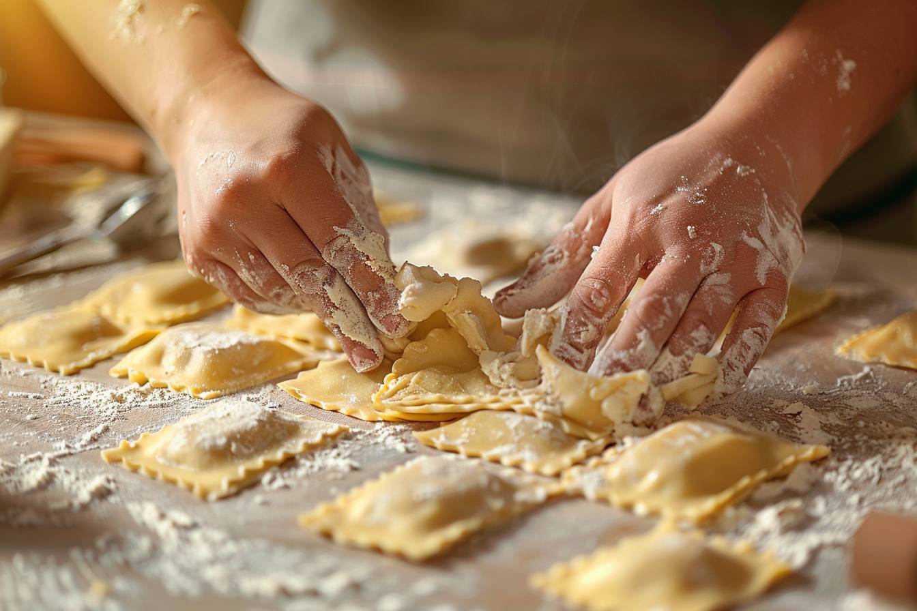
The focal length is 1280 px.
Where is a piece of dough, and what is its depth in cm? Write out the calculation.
Pixel: (689, 468)
Opposite edges: (565, 486), (828, 450)
Size in the image = sqrt((828 - 565)^2 + (486 - 450)^2) = 265 px
Actual size: about 8.5 cm
Depth = focal length * actual size / size in the image = 1280 * 8.5 / 265 = 41.1 cm
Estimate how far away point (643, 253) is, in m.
0.456
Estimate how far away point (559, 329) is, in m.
0.452
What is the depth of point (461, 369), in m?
0.479
